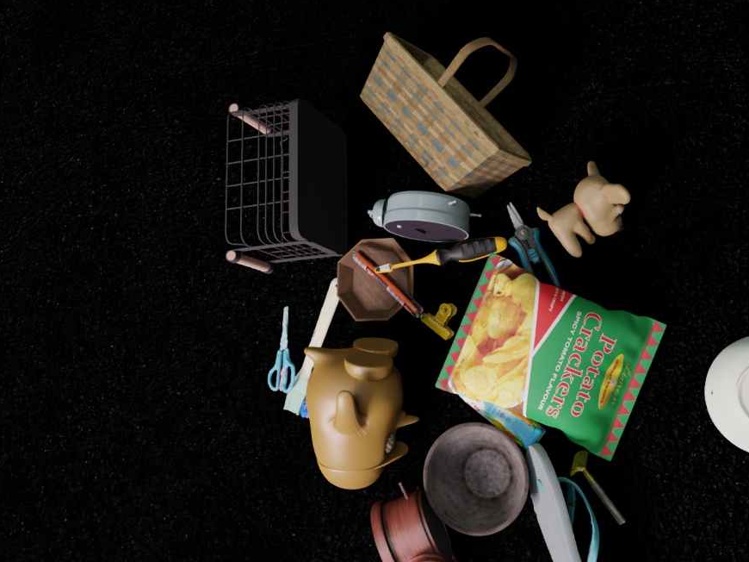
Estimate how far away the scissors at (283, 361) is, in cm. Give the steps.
Opposite edges: (288, 308), (269, 388)
True size across the view ≈ 12.9 cm
Apparent size = sqrt((288 - 269)^2 + (388 - 308)^2) = 82 px
Focal length ≈ 790 px
Depth = focal length * true size / apparent size = 790 * 12.9 / 82 = 124.3 cm
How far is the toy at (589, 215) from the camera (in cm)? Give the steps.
Opposite edges: (560, 243), (623, 186)
True size across the view ≈ 11.6 cm
Apparent size = sqrt((623 - 560)^2 + (243 - 186)^2) = 85 px
Depth = focal length * true size / apparent size = 790 * 11.6 / 85 = 107.8 cm
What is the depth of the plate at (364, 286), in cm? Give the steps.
Opposite edges: (375, 238), (375, 321)
True size across the view ≈ 12.5 cm
Apparent size = 321 - 238 = 83 px
Depth = focal length * true size / apparent size = 790 * 12.5 / 83 = 119.0 cm
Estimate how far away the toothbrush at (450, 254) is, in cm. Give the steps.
Opposite edges: (375, 269), (507, 242)
True size across the view ≈ 19.5 cm
Apparent size = sqrt((507 - 375)^2 + (269 - 242)^2) = 135 px
Depth = focal length * true size / apparent size = 790 * 19.5 / 135 = 114.1 cm
